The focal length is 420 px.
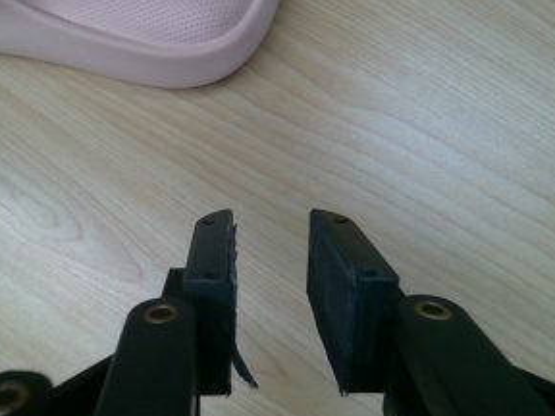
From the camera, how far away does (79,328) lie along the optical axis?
0.626 feet

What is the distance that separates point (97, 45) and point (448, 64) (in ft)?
0.536

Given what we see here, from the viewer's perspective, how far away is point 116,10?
17.7 cm

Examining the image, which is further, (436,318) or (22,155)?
(22,155)

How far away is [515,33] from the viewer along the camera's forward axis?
21.1cm

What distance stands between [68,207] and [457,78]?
19.8 cm

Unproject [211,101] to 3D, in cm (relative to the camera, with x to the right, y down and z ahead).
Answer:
(-3.3, -5.3, 20.4)

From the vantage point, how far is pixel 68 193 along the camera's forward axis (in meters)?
0.197

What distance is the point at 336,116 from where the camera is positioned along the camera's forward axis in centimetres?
20.5

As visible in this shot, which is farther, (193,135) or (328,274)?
(193,135)

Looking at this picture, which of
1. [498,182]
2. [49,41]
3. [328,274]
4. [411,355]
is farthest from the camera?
[498,182]

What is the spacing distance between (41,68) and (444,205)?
8.25 inches

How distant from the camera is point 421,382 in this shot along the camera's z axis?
6.2 centimetres

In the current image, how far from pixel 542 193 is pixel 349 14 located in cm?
12.3

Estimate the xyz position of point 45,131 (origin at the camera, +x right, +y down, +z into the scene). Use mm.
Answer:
(-117, -38, 201)

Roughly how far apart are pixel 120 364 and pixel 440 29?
0.698 feet

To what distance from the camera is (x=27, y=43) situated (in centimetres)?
18.5

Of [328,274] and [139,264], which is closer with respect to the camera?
[328,274]

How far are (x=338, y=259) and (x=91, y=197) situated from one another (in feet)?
0.504

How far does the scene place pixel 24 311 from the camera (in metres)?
0.191

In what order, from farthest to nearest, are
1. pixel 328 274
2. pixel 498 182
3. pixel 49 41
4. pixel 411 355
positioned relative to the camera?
pixel 498 182
pixel 49 41
pixel 328 274
pixel 411 355

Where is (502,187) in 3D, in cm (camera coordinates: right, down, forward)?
(10.2, -0.9, 20.3)

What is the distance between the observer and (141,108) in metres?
0.203
